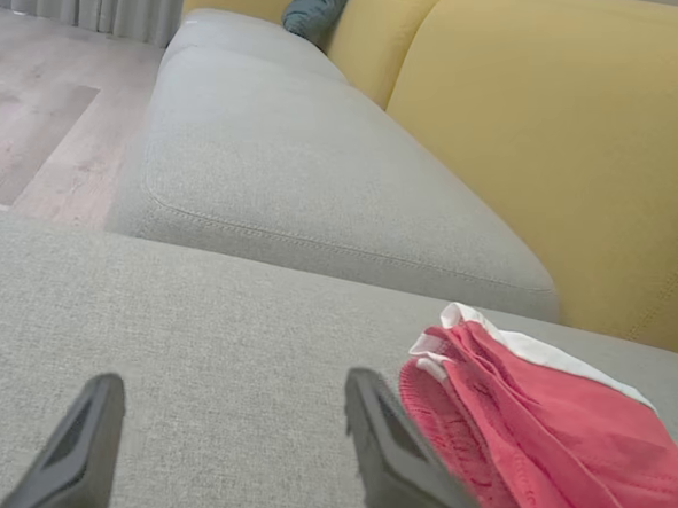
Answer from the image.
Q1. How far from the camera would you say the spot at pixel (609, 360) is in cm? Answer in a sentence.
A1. Seen from the camera, the spot at pixel (609, 360) lies at a depth of 48.8 centimeters.

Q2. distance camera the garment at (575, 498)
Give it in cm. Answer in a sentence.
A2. In this image, the depth of the garment at (575, 498) is roughly 22.4 centimeters.

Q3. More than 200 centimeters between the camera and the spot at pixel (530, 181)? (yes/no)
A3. no

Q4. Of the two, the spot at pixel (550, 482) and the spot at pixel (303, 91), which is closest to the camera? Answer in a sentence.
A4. Between the spot at pixel (550, 482) and the spot at pixel (303, 91), the lens is nearest to the spot at pixel (550, 482).

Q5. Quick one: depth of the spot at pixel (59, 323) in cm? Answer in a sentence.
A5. The picture puts the spot at pixel (59, 323) at a depth of 28.5 centimeters.

